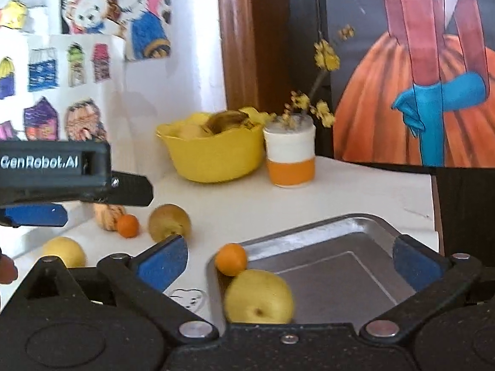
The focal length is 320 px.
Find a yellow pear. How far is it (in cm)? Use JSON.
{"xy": [259, 296], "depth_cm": 21.4}
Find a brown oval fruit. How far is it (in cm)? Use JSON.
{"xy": [169, 220], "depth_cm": 34.8}
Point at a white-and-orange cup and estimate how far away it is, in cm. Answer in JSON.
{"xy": [289, 146], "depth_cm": 49.2}
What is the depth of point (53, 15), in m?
0.33
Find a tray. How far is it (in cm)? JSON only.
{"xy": [339, 273], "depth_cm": 29.8}
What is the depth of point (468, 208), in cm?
79.8
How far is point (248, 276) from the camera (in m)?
0.23
